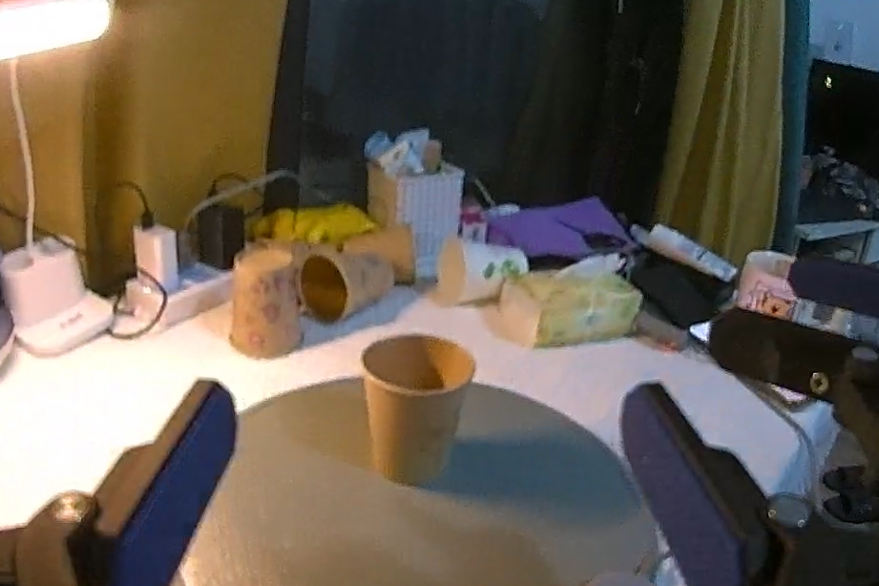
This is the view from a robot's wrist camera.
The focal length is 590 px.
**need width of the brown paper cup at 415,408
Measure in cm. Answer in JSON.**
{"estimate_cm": 5.8}

